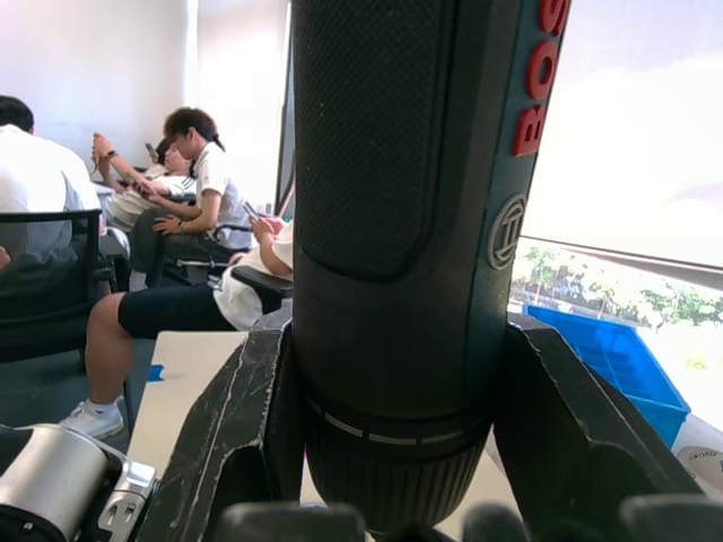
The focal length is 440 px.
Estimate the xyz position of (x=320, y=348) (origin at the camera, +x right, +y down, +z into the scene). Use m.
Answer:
(-0.006, 0.013, 0.071)

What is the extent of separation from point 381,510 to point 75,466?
22.4cm

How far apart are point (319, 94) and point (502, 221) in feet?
0.10

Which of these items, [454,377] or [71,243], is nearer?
[454,377]

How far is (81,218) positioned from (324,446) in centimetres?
130.8

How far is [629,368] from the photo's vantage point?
2.085 feet

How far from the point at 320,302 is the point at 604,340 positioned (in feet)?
2.50

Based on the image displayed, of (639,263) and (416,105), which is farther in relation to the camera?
(639,263)

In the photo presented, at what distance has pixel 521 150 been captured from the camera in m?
0.06

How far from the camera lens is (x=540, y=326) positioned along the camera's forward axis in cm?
7.6

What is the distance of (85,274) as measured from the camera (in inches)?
49.09

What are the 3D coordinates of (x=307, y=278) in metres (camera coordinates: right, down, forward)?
(-0.008, 0.002, 0.069)

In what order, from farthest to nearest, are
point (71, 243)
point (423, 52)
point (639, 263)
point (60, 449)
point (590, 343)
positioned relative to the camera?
1. point (71, 243)
2. point (639, 263)
3. point (590, 343)
4. point (60, 449)
5. point (423, 52)

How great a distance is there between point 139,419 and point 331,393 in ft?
1.58

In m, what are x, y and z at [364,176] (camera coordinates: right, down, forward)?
(0.001, -0.012, 0.058)

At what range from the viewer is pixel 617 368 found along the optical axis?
641mm

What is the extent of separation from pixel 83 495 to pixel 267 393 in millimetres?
236

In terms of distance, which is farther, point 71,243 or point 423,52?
point 71,243

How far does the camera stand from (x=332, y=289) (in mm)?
65

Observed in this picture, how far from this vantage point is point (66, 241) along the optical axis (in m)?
1.19

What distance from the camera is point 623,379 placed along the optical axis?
610 mm

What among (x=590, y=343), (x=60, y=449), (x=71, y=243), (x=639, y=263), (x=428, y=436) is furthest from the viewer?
(x=71, y=243)

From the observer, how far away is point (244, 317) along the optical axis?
1221mm
